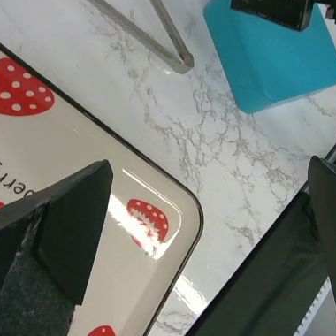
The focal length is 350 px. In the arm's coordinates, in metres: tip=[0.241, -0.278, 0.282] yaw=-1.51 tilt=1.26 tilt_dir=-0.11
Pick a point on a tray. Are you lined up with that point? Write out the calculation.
Tray: at (123, 168)
Going straight down, the gripper lands at: (93, 215)
Error right in the picture ≈ 0.028 m
Error up in the picture ≈ 0.054 m
Picture right, in the arm's axes = (cos(yaw), sin(yaw)) = (cos(-1.51), sin(-1.51)) = (0.061, -0.998)
Picture up, in the arm's axes = (-sin(yaw), cos(yaw)) = (0.998, 0.061)
Move = error right × picture right + error up × picture up = 0.028 × (0.061, -0.998) + 0.054 × (0.998, 0.061) = (0.056, -0.025) m
Target = tip + move = (0.241, -0.278) + (0.056, -0.025) = (0.297, -0.303) m
Distance to move = √(0.056² + (-0.025)²) = 0.061 m
Lined up (within 0.02 m)? 0.061 ≥ 0.02, so no
